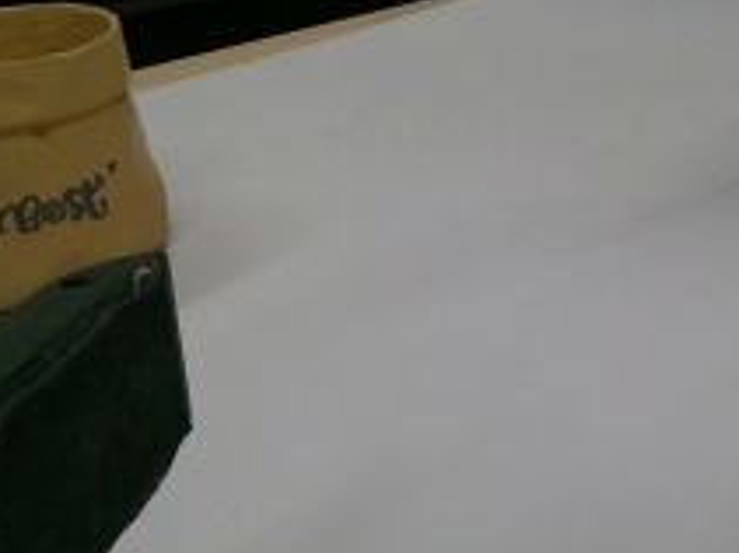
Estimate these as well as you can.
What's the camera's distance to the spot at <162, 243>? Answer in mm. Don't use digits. two hundred eighty-seven millimetres
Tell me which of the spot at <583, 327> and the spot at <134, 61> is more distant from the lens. the spot at <134, 61>
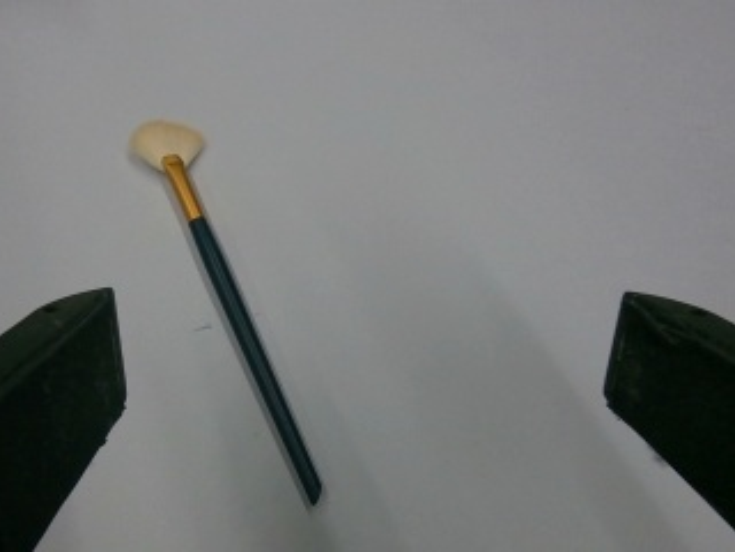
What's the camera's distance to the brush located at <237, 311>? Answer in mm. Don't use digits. one hundred seventy-one millimetres
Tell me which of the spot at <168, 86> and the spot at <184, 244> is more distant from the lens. the spot at <168, 86>
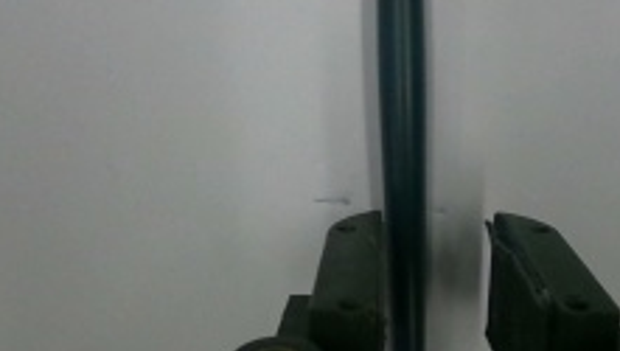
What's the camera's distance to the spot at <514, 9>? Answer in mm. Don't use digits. one hundred millimetres
